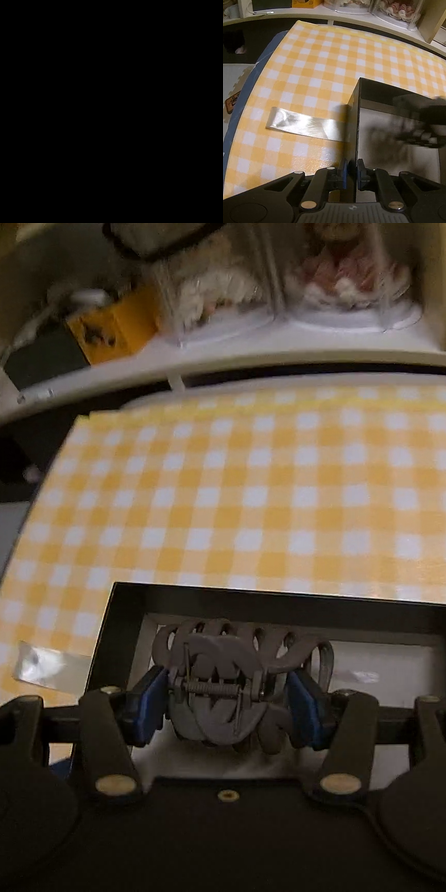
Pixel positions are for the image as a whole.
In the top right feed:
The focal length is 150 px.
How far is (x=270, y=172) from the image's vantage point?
171 millimetres

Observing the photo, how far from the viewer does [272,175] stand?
0.170 meters

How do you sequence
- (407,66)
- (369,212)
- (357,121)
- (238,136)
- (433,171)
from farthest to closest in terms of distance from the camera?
(407,66)
(433,171)
(238,136)
(357,121)
(369,212)

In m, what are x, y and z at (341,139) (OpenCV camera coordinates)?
(0.009, 0.041, 0.213)

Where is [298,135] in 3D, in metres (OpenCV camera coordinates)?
(-0.052, 0.033, 0.205)

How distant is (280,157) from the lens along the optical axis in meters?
0.185

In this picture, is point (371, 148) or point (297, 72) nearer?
point (371, 148)

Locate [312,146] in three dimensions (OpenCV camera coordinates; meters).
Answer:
(-0.032, 0.048, 0.202)

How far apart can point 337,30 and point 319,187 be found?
0.364 meters

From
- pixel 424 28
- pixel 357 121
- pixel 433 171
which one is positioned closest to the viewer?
pixel 357 121

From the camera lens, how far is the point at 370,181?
0.301ft

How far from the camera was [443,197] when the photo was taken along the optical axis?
48 mm

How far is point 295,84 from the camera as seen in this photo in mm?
244

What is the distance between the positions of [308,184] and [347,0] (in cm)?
53.5

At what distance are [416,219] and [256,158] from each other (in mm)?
195

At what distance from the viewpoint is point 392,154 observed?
210mm

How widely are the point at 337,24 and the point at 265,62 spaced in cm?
28.3

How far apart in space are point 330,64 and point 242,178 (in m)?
0.246

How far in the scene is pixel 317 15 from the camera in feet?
1.358

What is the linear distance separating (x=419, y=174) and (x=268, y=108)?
0.869 feet

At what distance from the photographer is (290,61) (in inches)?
10.44

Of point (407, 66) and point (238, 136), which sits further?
point (407, 66)

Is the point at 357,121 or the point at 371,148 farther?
the point at 371,148
